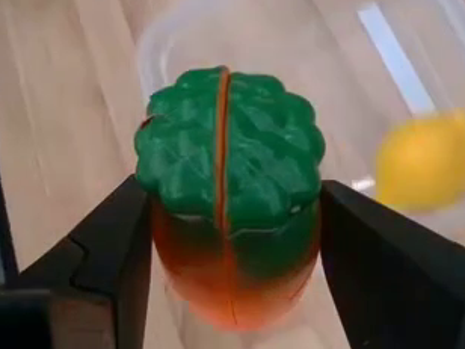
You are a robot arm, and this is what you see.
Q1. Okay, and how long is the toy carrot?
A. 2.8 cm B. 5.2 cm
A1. B

